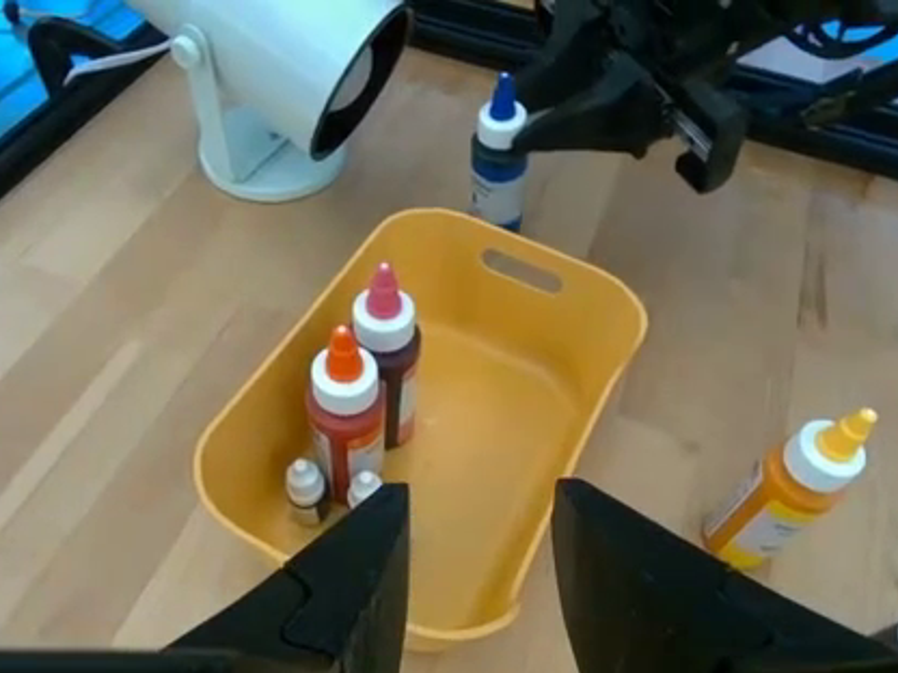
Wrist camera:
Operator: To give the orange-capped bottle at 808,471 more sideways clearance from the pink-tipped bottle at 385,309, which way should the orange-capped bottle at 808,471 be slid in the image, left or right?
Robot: Right.
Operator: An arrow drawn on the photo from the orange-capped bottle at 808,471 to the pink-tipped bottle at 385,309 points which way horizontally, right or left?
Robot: Left.
